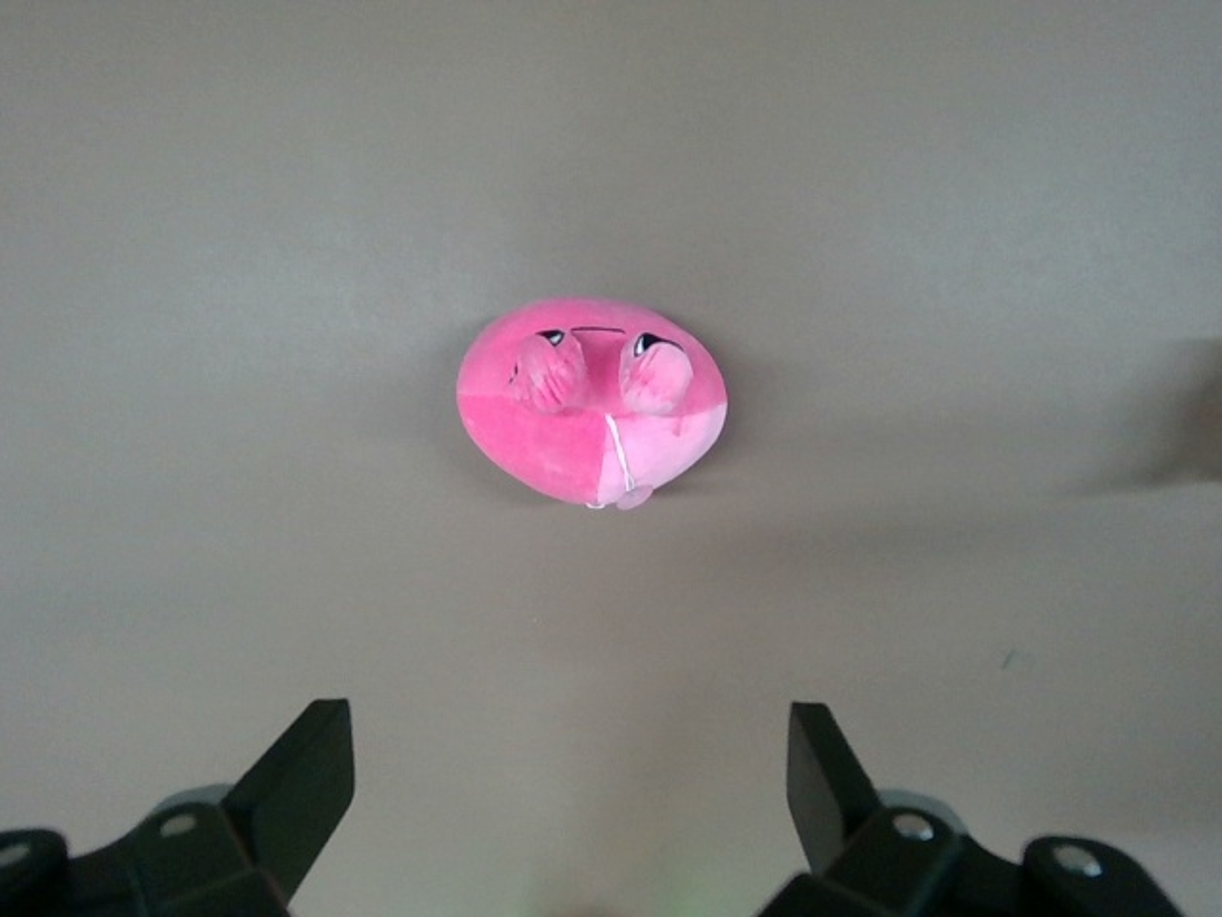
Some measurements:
The breadth of the pink toy at (592, 400) is about 17 cm.
The distance from the camera to the pink toy at (592, 400) comes out to 46 cm.
